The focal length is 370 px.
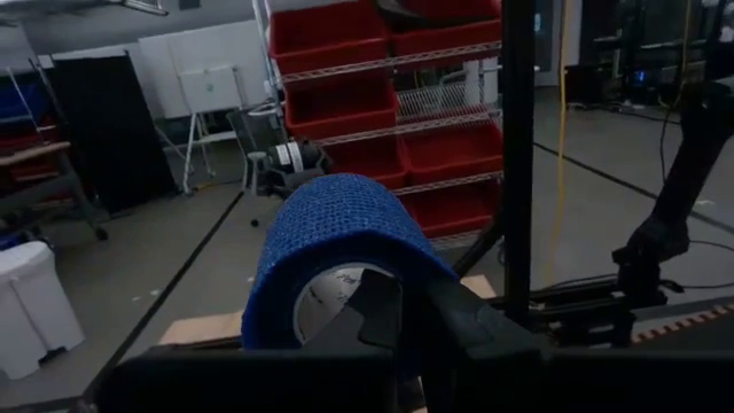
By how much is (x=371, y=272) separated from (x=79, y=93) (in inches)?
204.82

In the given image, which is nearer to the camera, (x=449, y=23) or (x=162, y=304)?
(x=449, y=23)

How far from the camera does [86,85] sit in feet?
13.29

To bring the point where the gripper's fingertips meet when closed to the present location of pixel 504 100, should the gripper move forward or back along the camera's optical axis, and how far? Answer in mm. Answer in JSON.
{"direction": "forward", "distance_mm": 441}

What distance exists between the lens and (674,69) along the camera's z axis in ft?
15.36

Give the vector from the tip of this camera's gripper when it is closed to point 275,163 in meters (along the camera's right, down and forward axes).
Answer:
(-0.134, -0.080, 0.381)

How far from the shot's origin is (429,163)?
2.06m

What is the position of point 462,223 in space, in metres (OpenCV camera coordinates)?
(0.521, 0.074, 2.075)

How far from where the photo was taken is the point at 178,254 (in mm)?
3185

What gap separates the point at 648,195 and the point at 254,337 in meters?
3.57

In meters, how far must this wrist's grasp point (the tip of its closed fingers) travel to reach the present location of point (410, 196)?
2.05

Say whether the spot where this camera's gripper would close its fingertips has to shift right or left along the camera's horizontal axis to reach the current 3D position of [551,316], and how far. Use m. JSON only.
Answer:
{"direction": "right", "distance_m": 0.330}

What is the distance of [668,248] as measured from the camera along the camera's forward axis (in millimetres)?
625

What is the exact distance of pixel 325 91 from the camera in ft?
6.27

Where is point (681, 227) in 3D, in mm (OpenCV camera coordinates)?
(530, 30, 623)

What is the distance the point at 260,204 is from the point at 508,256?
12.187 feet

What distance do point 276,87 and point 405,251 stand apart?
6.652 feet

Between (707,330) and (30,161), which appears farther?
(30,161)

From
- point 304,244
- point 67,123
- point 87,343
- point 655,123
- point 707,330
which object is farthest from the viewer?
point 655,123

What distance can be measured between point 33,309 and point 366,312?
2678mm

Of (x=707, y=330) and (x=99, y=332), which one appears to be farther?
(x=99, y=332)

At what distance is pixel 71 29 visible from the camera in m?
4.73

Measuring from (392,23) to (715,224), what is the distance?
7.758 ft

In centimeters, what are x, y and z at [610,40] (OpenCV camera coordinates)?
(349.7, -245.0, 532.5)

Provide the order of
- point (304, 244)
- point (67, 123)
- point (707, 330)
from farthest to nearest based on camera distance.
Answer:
1. point (67, 123)
2. point (707, 330)
3. point (304, 244)

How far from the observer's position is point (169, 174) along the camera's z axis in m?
4.79

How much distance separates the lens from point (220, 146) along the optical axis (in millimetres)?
5307
